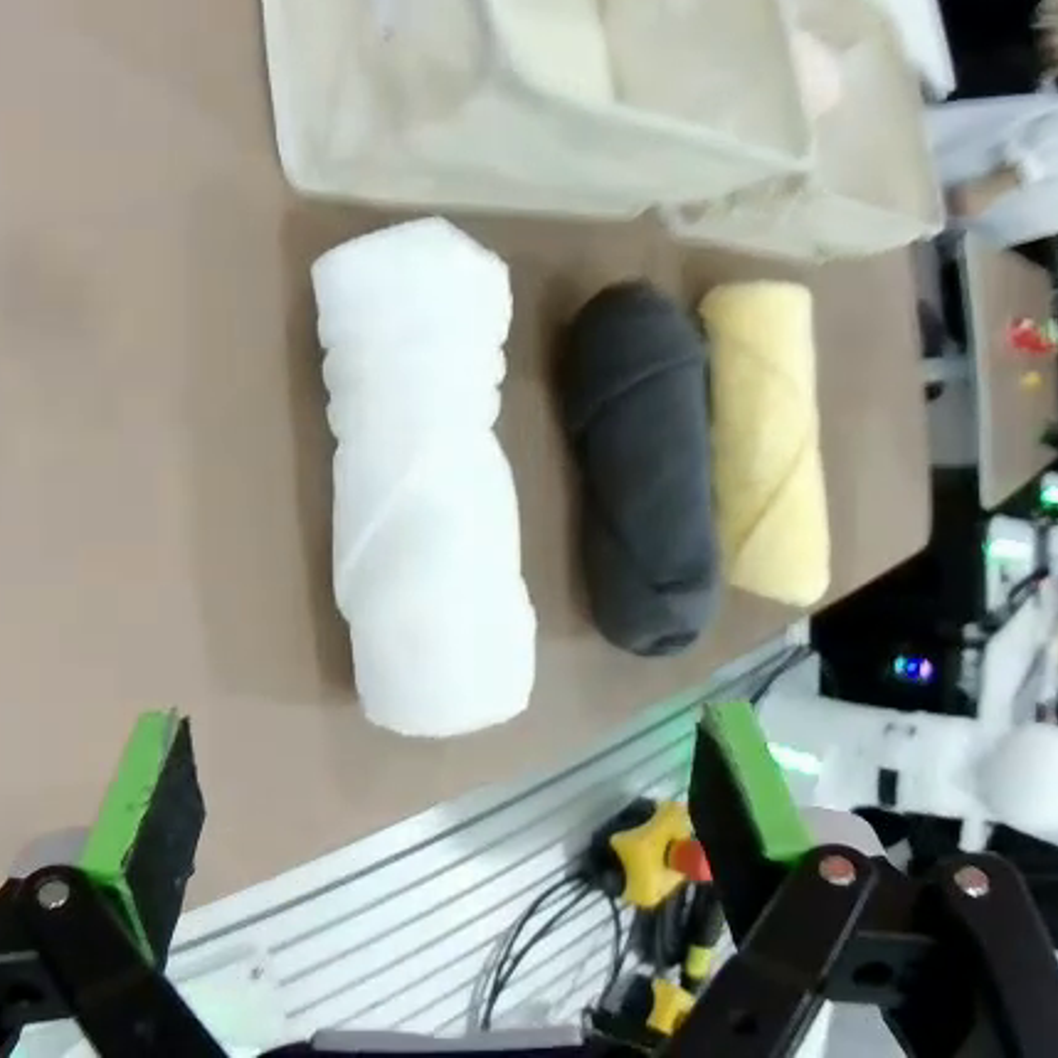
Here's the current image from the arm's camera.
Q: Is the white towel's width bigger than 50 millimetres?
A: yes
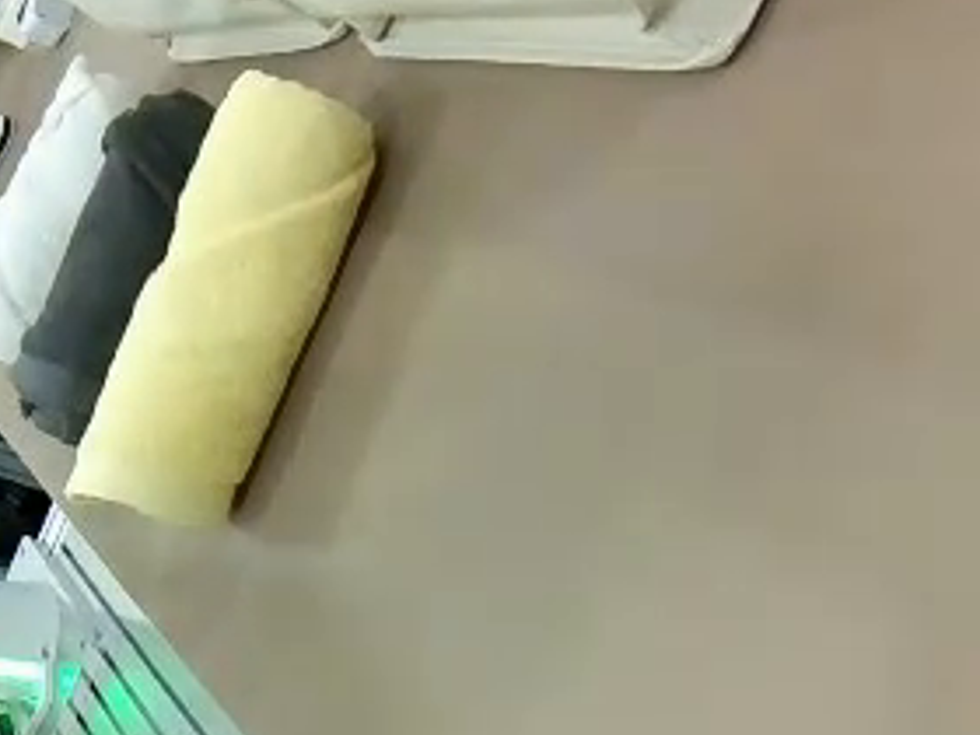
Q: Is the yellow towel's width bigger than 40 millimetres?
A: yes
